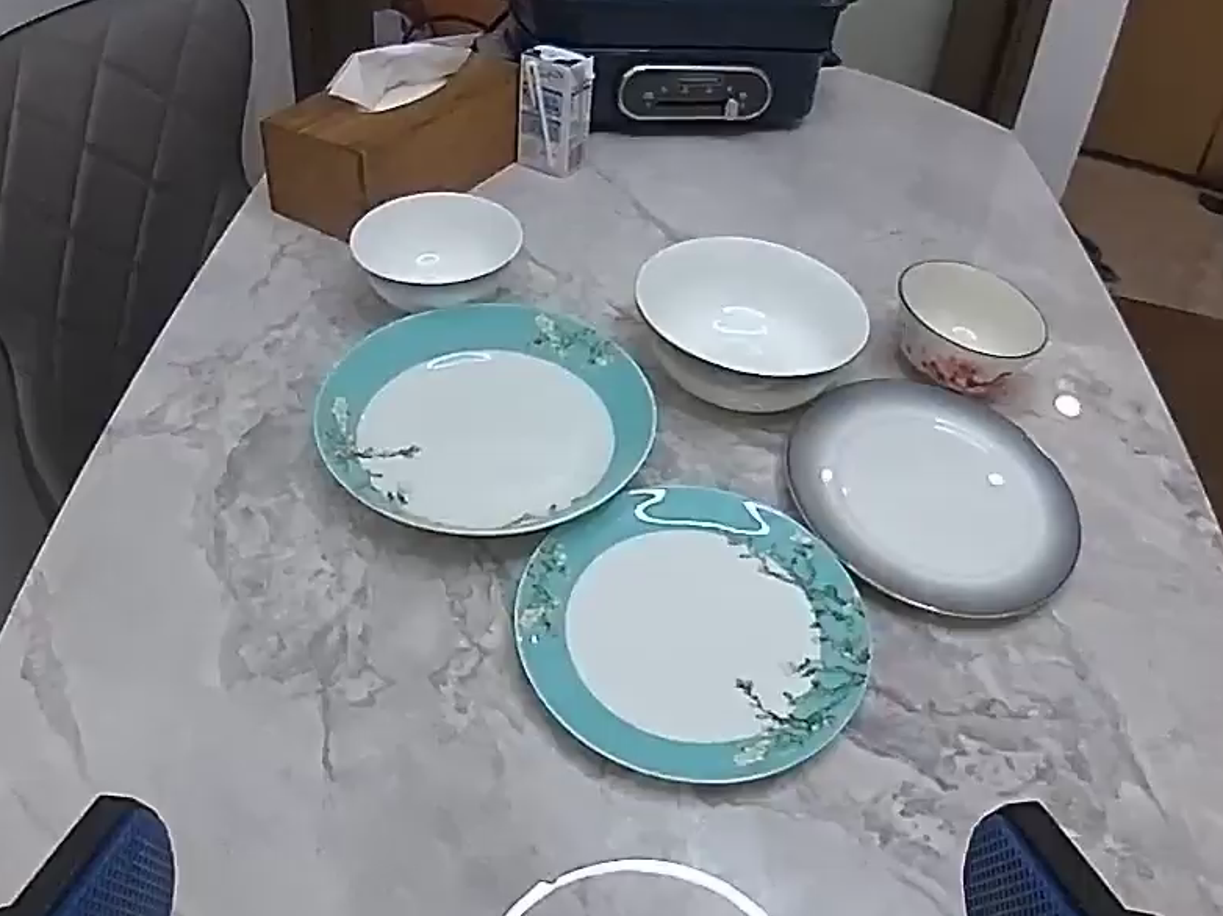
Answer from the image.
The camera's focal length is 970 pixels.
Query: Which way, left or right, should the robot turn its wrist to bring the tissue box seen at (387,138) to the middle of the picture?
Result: Left.
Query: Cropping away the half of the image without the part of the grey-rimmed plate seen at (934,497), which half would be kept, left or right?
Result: Right.
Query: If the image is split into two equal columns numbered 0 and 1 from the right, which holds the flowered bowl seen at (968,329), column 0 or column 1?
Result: Column 0.
